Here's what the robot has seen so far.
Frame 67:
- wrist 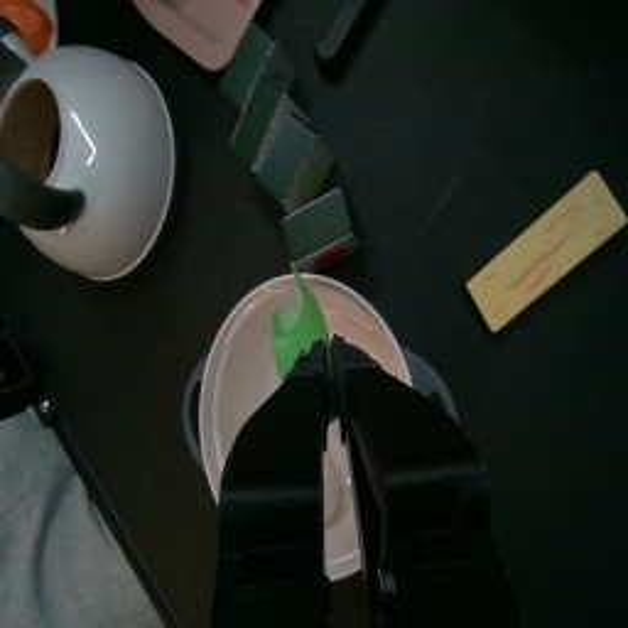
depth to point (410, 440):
8.0 cm.
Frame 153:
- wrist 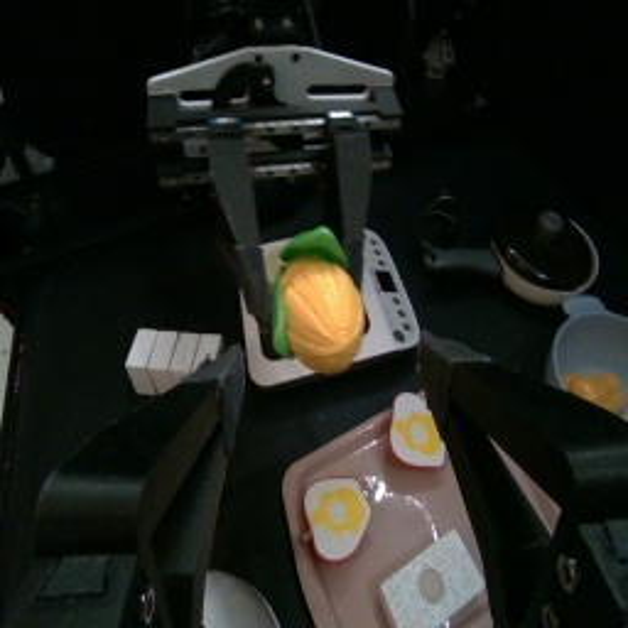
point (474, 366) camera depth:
11.1 cm.
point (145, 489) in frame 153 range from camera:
7.3 cm.
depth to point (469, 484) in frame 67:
7.1 cm.
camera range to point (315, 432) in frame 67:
8.5 cm.
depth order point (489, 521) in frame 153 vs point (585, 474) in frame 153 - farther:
Point (489, 521) in frame 153.
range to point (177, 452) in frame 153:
8.6 cm.
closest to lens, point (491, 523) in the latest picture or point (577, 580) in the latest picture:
Point (577, 580) in the latest picture.
